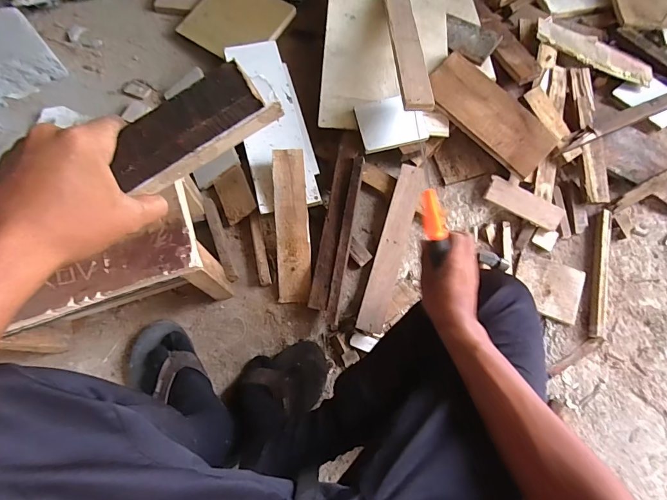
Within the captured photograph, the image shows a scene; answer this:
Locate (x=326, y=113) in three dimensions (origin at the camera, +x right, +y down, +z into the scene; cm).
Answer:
(-1.5, -28.5, 78.0)

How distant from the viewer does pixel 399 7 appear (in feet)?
2.548

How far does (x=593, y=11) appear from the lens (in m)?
0.944

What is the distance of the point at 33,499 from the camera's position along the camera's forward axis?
0.226m

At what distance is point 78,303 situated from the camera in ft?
1.627

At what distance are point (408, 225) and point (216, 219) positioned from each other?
1.231 ft

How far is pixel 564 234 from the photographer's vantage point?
2.614 feet

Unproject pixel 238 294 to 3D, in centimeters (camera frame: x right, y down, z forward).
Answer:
(-18.1, 8.6, 71.6)

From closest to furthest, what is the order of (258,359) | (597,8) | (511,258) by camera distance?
(258,359), (511,258), (597,8)

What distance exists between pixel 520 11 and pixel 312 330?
0.917m

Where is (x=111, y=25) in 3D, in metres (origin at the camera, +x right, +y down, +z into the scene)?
(-0.542, -0.547, 0.913)

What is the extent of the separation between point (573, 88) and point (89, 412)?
1.024 m

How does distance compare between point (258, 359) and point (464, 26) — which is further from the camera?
point (464, 26)

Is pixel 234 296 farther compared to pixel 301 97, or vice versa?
pixel 301 97

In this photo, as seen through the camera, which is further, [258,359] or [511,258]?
[511,258]

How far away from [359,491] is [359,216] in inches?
19.83

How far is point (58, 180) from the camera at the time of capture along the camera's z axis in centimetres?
22.7

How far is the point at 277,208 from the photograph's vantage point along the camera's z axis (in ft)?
2.335

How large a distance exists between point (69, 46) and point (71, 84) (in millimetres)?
111

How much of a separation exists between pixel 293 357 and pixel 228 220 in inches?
11.60

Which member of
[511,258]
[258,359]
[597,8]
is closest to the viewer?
[258,359]

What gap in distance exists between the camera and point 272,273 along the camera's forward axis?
0.725m

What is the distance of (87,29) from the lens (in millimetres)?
909
